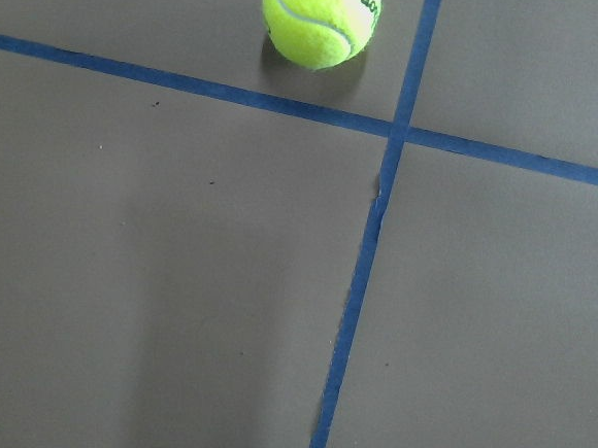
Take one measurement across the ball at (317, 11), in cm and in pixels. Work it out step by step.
Real span ≈ 6.3 cm
Endpoints: (263, 11), (379, 11)
Apparent span = 379 − 263 = 116 px
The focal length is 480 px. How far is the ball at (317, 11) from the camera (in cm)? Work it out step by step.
Distance = focal length × real span / apparent span = 480 × 6.3 / 116 = 26.1 cm
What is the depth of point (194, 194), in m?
0.318
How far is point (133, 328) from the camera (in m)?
0.325
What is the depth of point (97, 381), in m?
0.329
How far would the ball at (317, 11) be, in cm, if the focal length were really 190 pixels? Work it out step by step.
Distance = focal length × real span / apparent span = 190 × 6.3 / 116 = 10.3 cm
